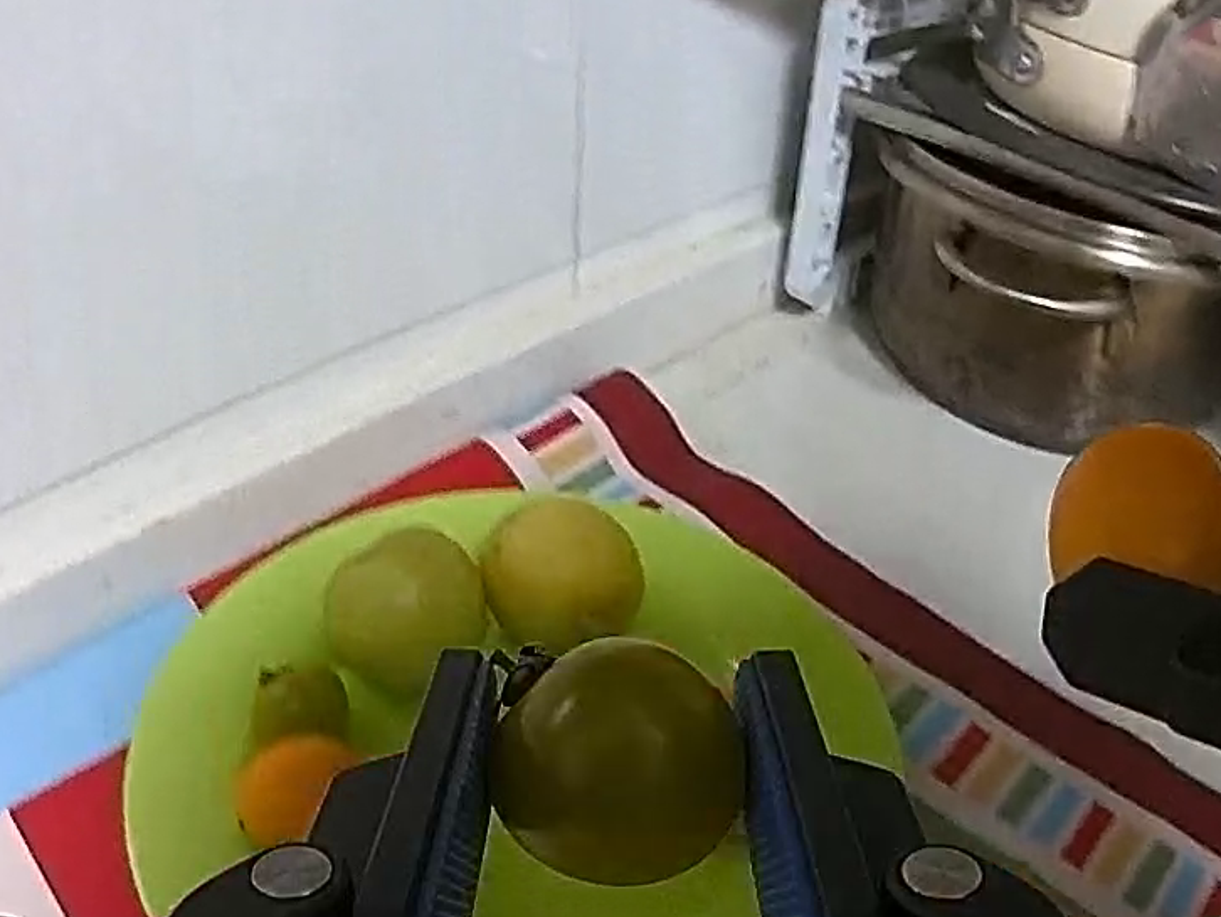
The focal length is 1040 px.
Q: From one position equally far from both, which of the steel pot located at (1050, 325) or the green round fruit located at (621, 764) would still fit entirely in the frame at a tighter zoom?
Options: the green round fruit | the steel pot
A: the green round fruit
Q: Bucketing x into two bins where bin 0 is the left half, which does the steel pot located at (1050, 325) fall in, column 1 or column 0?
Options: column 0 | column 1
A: column 1
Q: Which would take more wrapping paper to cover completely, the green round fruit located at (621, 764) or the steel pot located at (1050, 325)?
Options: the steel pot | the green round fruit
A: the steel pot
